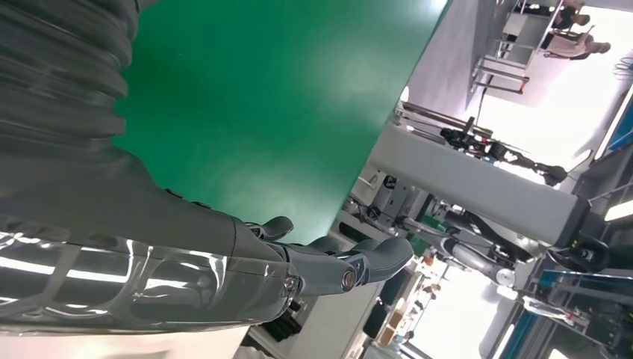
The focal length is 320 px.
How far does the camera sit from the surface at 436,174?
Its depth is about 1.42 m.
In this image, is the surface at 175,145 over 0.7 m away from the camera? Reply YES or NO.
NO
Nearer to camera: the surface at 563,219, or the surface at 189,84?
Pretty sure it's the surface at 189,84.
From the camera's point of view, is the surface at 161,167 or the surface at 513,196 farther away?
the surface at 513,196
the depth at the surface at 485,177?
Looks like 1.34 m.
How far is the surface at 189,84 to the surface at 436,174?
I'd say 1.27 m.
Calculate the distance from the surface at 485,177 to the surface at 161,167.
Estimated: 1.33 m.
